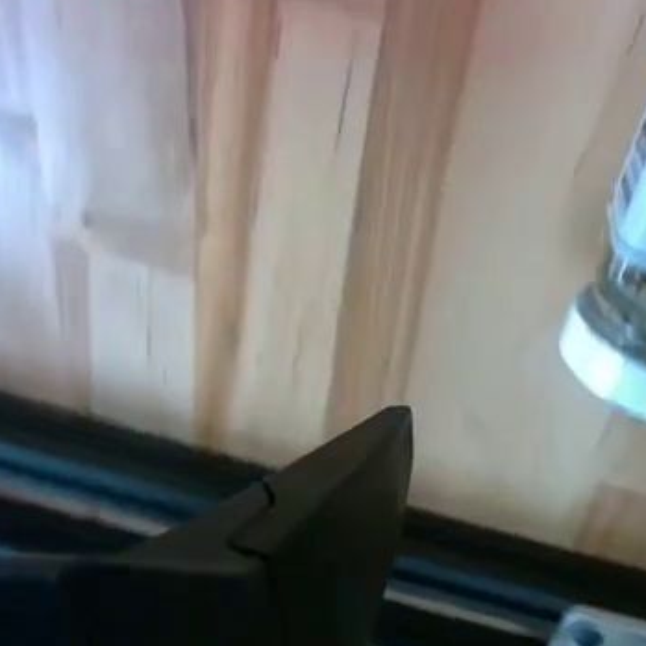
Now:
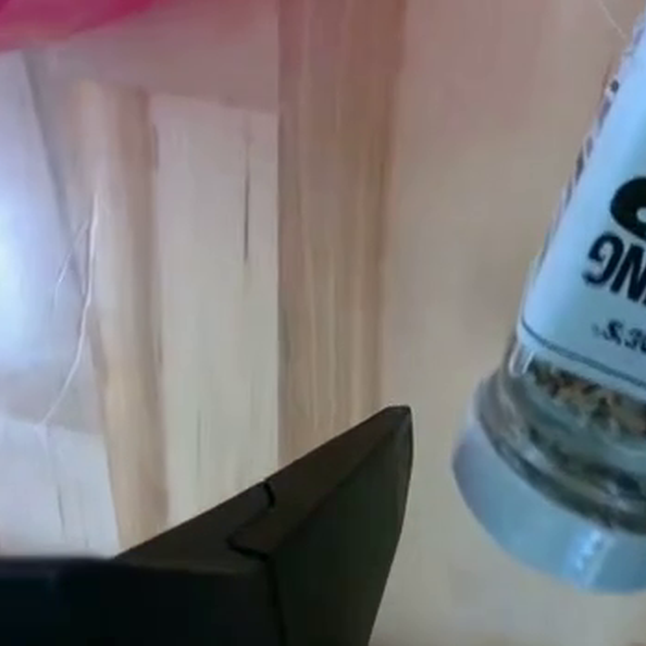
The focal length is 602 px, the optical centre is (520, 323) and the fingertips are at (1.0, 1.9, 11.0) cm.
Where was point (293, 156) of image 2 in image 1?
[389, 56]
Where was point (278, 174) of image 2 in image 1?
[375, 69]
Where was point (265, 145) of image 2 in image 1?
[368, 44]
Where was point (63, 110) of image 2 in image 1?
out of view
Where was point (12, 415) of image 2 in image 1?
[119, 256]
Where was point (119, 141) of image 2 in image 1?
[249, 24]
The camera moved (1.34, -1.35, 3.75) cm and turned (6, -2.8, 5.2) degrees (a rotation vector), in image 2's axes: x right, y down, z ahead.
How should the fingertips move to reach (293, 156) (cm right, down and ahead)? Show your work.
Match in image 1: (389, 56)
Lens distortion: small
With the camera's turn undone = (389, 56) rotated by (-6, 2.8, -5.2) degrees = (404, 141)
Shift in x = 404 - 293 = 111 px
Pixels from centre = 404 - 520 = -116 px
Depth = (focal length · move right - pixels from centre · move ahead) / shift = (602 · 1.34 - (-116) · 3.75) / 111 = (806.68 - (-435)) / 111 = 1241.68 / 111 = 11.2 cm
Right of the camera = (x - centre x) · depth / focal length = (293 - 520) · 11.2 / 602 = -4.2 cm
Down from the camera = (y - centre y) · depth / focal length = (156 - 323) · 11.2 / 602 = -3.1 cm
Offset = (right, down, depth) - fingertips = (-4.2, -3.1, 11.2) - (1.0, 1.9, 11.0) = (-5.2, -5.0, 0.2) cm
Would closing now pinch that exact spot? no
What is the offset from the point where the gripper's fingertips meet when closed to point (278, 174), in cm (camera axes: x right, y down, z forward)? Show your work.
Match in image 1: (375, 69)
Lens distortion: small
With the camera's turn undone = (375, 69) rotated by (-6, 2.8, -5.2) degrees = (392, 155)
Shift in x = 392 - 278 = 114 px
Pixels from centre = 392 - 520 = -128 px
Depth = (focal length · move right - pixels from centre · move ahead) / shift = (602 · 1.34 - (-128) · 3.75) / 114 = (806.68 - (-480)) / 114 = 1286.68 / 114 = 11.3 cm
Right of the camera = (x - centre x) · depth / focal length = (278 - 520) · 11.3 / 602 = -4.5 cm
Down from the camera = (y - centre y) · depth / focal length = (174 - 323) · 11.3 / 602 = -2.8 cm
Offset = (right, down, depth) - fingertips = (-4.5, -2.8, 11.3) - (1.0, 1.9, 11.0) = (-5.5, -4.7, 0.3) cm
Would closing now pinch that exact spot? no
